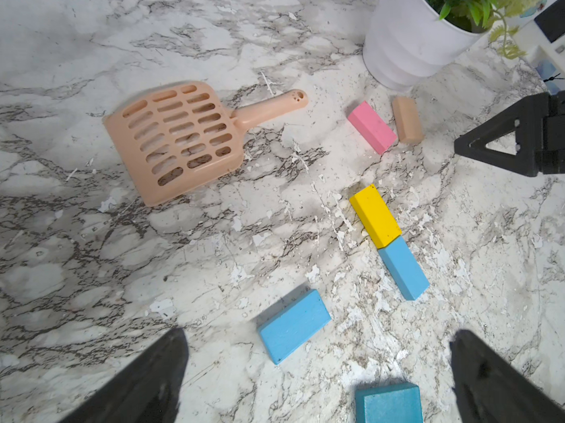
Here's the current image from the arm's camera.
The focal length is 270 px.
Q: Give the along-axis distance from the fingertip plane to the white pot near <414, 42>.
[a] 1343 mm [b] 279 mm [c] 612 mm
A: b
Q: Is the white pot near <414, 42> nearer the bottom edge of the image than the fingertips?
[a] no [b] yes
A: a
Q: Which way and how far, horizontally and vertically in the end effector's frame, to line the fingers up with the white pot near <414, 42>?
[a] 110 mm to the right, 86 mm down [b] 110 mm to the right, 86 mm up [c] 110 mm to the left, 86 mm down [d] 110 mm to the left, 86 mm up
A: b
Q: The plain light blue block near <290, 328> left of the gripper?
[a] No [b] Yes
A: b
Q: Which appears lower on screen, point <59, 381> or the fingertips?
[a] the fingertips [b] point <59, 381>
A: b
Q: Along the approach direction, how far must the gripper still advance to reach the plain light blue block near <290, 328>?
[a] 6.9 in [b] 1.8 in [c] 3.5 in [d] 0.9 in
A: c
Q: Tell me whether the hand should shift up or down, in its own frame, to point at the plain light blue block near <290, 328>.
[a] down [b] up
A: a
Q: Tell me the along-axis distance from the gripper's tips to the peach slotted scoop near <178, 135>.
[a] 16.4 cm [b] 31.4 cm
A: a
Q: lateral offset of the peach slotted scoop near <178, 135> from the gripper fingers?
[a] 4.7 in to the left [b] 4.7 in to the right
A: a
